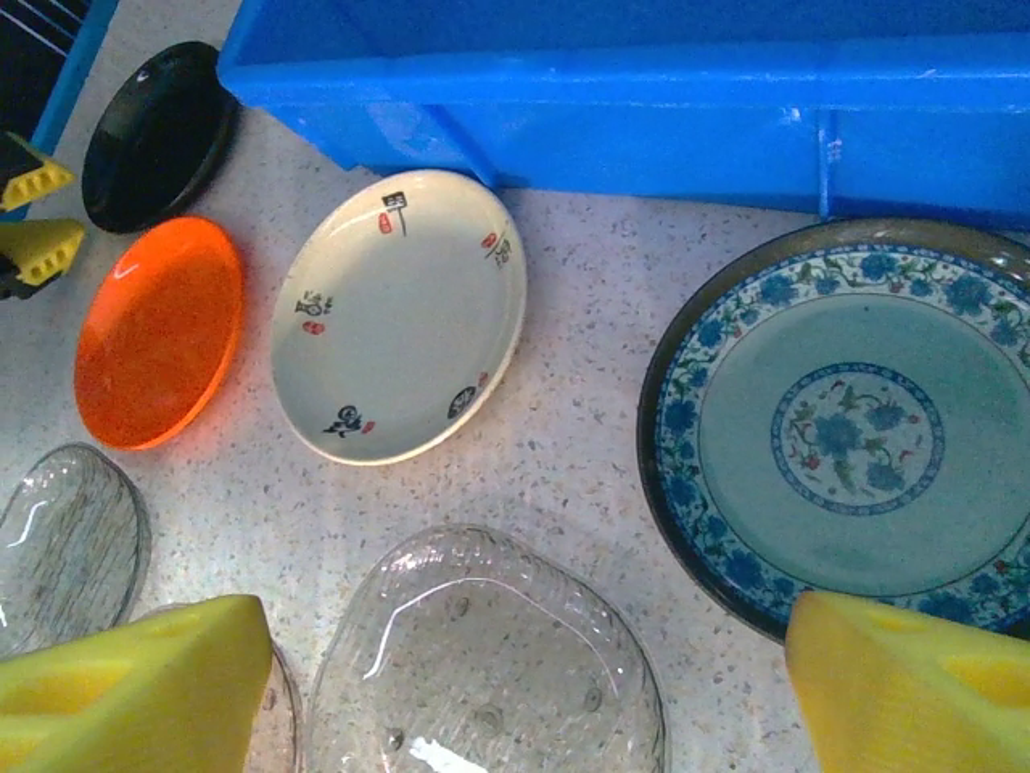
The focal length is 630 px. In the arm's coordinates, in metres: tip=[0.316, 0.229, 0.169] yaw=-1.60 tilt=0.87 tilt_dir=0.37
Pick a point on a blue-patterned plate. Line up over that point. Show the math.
Blue-patterned plate: pixel (844, 429)
Where the gripper would land: (704, 611)
Error right in the picture: about 0.054 m
Error up in the picture: about 0.061 m
Picture right, in the arm's axes = (cos(yaw), sin(yaw)) = (cos(-1.60), sin(-1.60)) = (-0.029, -1.000)
Picture up, in the arm's axes = (-sin(yaw), cos(yaw)) = (1.000, -0.029)
Move = error right * picture right + error up * picture up = 0.054 * (-0.029, -1.000) + 0.061 * (1.000, -0.029) = (0.059, -0.056) m
New position = tip + move = (0.316, 0.229) + (0.059, -0.056) = (0.375, 0.173) m
Length of the move = sqrt(0.059^2 + (-0.056)^2) = 0.081 m
Lined up to begin with (within 0.02 m)? 0.081 >= 0.02, so no
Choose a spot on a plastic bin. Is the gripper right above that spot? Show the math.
Plastic bin: pixel (646, 79)
Where the gripper would land: (704, 611)
Error right in the picture: about 0.014 m, after correcting for the viewing angle (in raw pixels, the point is left of the landing spot)
Error up in the picture: about 0.146 m
Picture right, in the arm's axes = (cos(yaw), sin(yaw)) = (cos(-1.60), sin(-1.60)) = (-0.029, -1.000)
Picture up, in the arm's axes = (-sin(yaw), cos(yaw)) = (1.000, -0.029)
Move = error right * picture right + error up * picture up = 0.014 * (-0.029, -1.000) + 0.146 * (1.000, -0.029) = (0.146, -0.018) m
New position = tip + move = (0.316, 0.229) + (0.146, -0.018) = (0.462, 0.211) m
Length of the move = sqrt(0.146^2 + (-0.018)^2) = 0.147 m
Lined up (within 0.02 m)? 0.147 >= 0.02, so no
